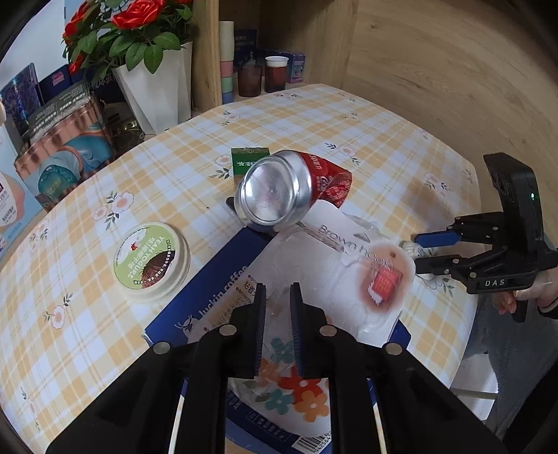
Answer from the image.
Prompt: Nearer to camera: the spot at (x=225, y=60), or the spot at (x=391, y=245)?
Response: the spot at (x=391, y=245)

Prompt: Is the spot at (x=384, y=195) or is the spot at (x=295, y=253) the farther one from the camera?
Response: the spot at (x=384, y=195)

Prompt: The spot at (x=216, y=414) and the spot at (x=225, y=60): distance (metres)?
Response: ~0.555 m

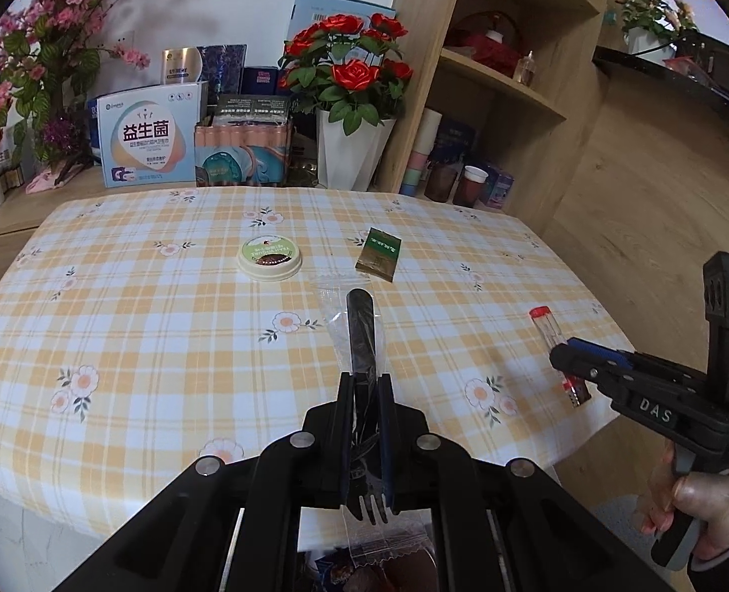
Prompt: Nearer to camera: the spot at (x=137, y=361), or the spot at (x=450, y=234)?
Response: the spot at (x=137, y=361)

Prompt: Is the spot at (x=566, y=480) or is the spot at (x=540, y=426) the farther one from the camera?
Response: the spot at (x=566, y=480)

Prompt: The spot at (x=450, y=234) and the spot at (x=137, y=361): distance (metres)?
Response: ~0.561 m

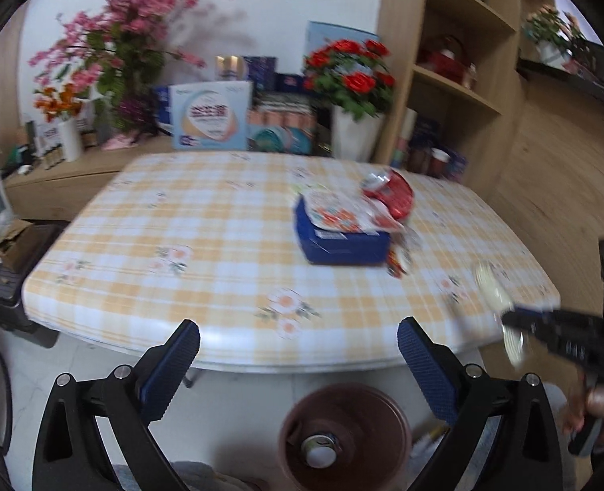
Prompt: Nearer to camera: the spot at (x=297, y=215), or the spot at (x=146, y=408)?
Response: the spot at (x=146, y=408)

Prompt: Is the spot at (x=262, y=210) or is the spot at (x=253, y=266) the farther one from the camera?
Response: the spot at (x=262, y=210)

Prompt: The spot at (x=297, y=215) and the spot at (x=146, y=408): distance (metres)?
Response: ~0.350 m

